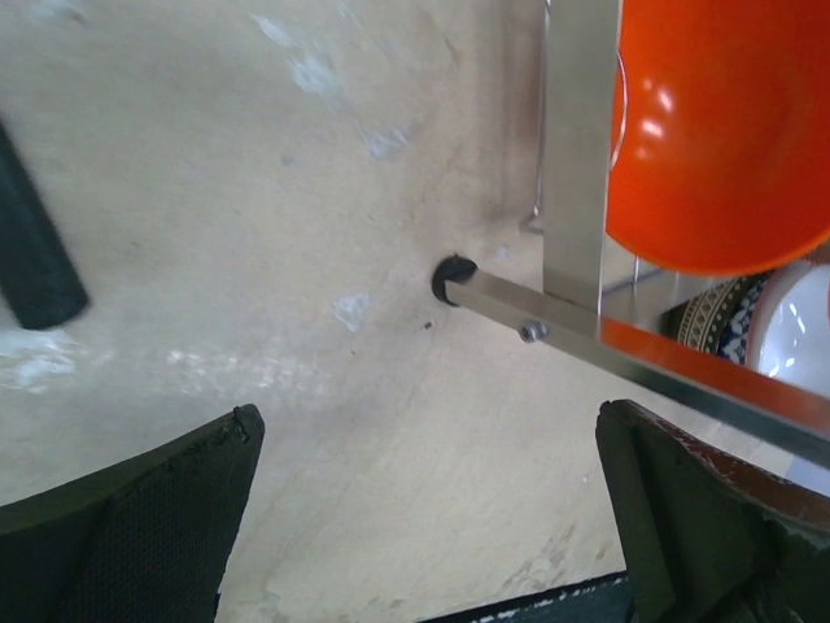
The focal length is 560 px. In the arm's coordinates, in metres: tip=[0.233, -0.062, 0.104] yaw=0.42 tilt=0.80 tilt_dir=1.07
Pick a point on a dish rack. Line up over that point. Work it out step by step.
Dish rack: pixel (607, 327)
Going straight down, the gripper lands at: (292, 309)
Offset right in the picture: about 0.080 m
Offset up in the picture: about 0.000 m
Picture right, in the arm's axes = (cos(yaw), sin(yaw)) = (cos(0.42), sin(0.42)) = (0.913, 0.408)
Picture up, in the arm's axes = (-sin(yaw), cos(yaw)) = (-0.408, 0.913)
Move = offset right * picture right + offset up * picture up = 0.080 * (0.913, 0.408) + 0.000 * (-0.408, 0.913) = (0.073, 0.033) m
Goal = tip + move = (0.233, -0.062) + (0.073, 0.033) = (0.306, -0.029) m
Distance to move = sqrt(0.073^2 + 0.033^2) = 0.080 m
Lined up before the move (within 0.02 m)? 0.080 >= 0.02, so no
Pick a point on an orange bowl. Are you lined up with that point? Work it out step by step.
Orange bowl: pixel (768, 78)
Going straight down, the gripper lands at: (292, 309)
Offset right in the picture: about 0.151 m
Offset up in the picture: about 0.085 m
Picture right, in the arm's axes = (cos(yaw), sin(yaw)) = (cos(0.42), sin(0.42)) = (0.913, 0.408)
Picture up, in the arm's axes = (-sin(yaw), cos(yaw)) = (-0.408, 0.913)
Move = offset right * picture right + offset up * picture up = 0.151 * (0.913, 0.408) + 0.085 * (-0.408, 0.913) = (0.103, 0.139) m
Goal = tip + move = (0.233, -0.062) + (0.103, 0.139) = (0.336, 0.077) m
Distance to move = sqrt(0.103^2 + 0.139^2) = 0.173 m
Lined up (within 0.02 m)? 0.173 >= 0.02, so no
